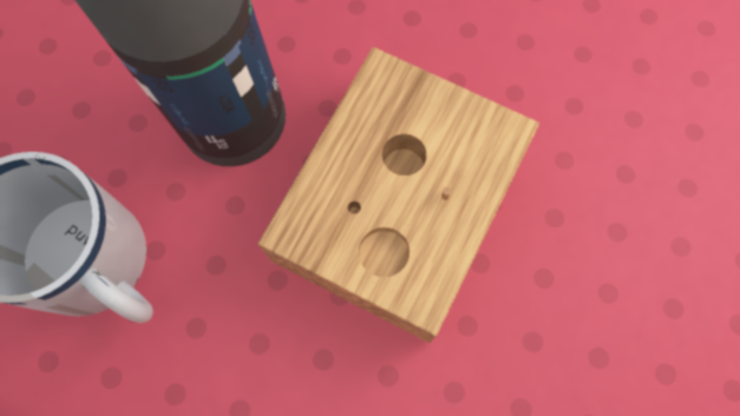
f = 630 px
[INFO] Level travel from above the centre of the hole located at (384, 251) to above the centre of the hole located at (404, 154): 0.05 meters
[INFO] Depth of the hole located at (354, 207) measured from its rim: 0.01 meters
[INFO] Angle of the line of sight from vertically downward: 17 deg
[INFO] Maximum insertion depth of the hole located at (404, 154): 0.02 meters
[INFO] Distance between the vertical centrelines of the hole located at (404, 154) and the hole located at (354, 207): 0.04 meters
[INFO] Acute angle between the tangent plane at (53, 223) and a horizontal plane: 0 deg
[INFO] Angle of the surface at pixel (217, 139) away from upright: 0 deg
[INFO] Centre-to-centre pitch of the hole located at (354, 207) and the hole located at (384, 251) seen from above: 0.03 meters
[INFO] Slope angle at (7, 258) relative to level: 88 deg
